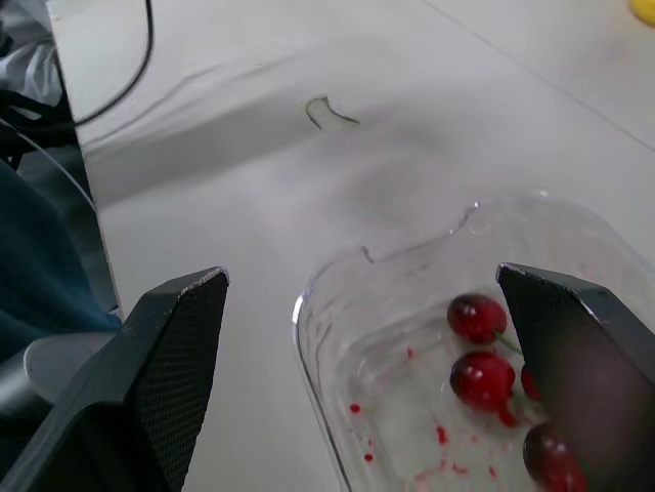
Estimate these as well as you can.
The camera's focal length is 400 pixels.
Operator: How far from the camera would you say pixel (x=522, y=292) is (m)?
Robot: 0.093 meters
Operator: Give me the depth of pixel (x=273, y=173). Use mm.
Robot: 318 millimeters
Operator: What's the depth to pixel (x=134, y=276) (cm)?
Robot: 27.8 centimeters
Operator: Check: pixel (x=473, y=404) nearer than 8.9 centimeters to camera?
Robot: no
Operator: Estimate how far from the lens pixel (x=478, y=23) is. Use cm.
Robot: 41.1 centimeters
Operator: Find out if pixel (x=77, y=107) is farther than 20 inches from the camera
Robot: no
